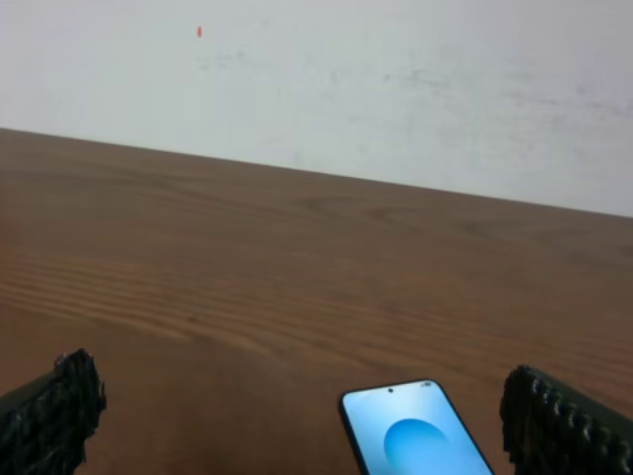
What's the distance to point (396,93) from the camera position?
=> 559 millimetres
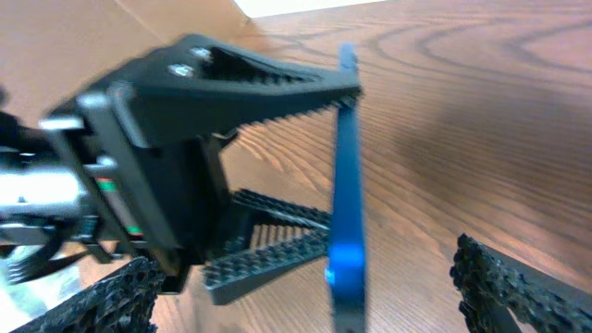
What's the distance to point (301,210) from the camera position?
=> 168 millimetres
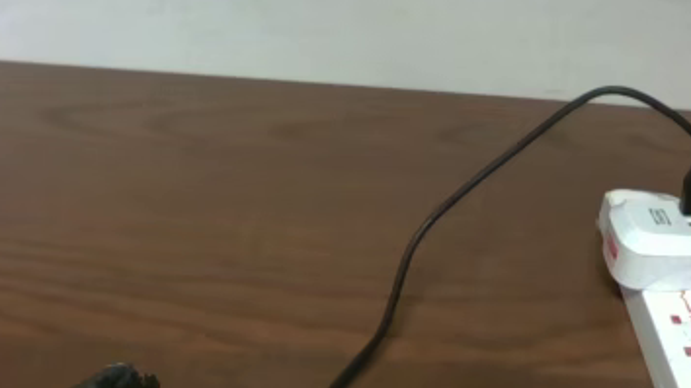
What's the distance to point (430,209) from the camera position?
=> 434 millimetres
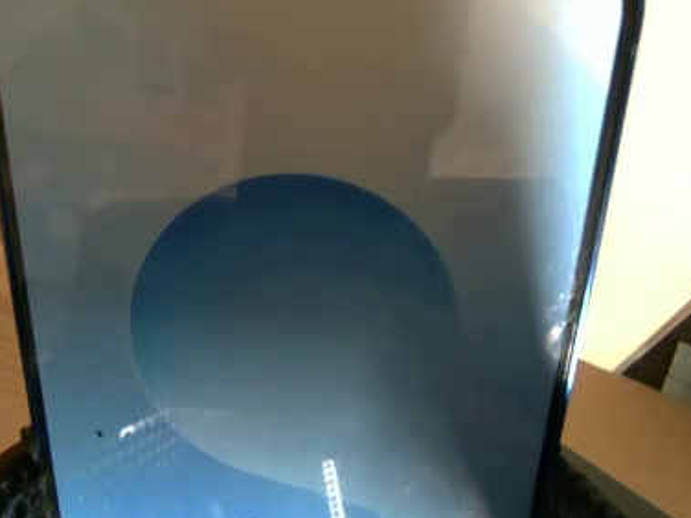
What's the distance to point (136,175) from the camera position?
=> 71 millimetres
